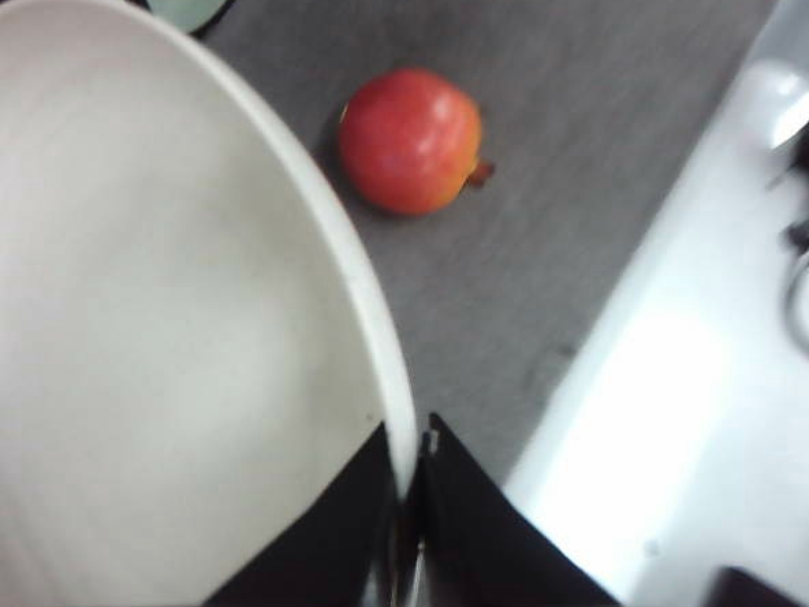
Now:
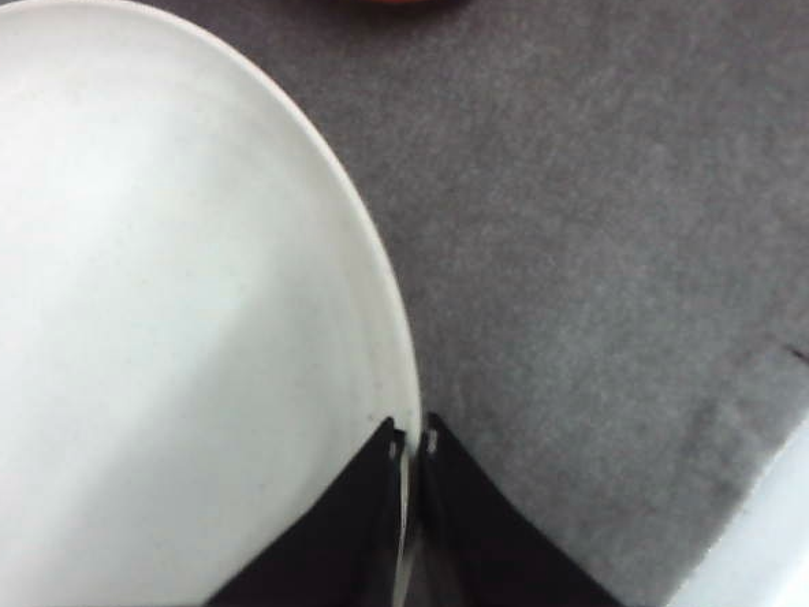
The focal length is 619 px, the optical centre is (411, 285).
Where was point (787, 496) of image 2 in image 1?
[564, 404]
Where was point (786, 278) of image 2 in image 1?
[558, 321]
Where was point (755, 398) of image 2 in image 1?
[550, 367]
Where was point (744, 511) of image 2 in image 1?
[549, 411]
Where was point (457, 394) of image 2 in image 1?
[436, 373]
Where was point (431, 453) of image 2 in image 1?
on the gripper
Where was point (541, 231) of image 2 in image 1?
[467, 304]
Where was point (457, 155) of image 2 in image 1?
[430, 272]
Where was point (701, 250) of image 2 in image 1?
[528, 311]
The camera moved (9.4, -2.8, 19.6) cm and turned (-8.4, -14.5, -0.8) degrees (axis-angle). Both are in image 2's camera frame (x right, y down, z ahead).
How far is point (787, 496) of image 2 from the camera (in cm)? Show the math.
In image 1: (564, 404)
Lens distortion: small
With the camera's turn undone = (564, 404) rotated by (8.4, 14.5, 0.8) degrees = (740, 322)
Parallax in y = 322 − 496 = -174 px
Pixels from centre = 322 − 285 = 37 px
Depth = (focal length × move down − pixels from centre × move ahead) ÷ parallax = (619 × (-2.8) − 37 × 19.6) ÷ (-174) = (-1733.2 − 725.2) ÷ (-174) = -2458.4 ÷ (-174) = 14.1 cm
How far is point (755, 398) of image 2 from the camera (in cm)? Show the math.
In image 1: (550, 367)
Lens distortion: small
With the camera's turn undone = (550, 367) rotated by (8.4, 14.5, 0.8) degrees = (726, 282)
Parallax in y = 282 − 398 = -116 px
Pixels from centre = 282 − 285 = -3 px
Depth = (focal length × move down − pixels from centre × move ahead) ÷ parallax = (619 × (-2.8) − (-3) × 19.6) ÷ (-116) = (-1733.2 − (-58.8)) ÷ (-116) = -1674.4 ÷ (-116) = 14.4 cm
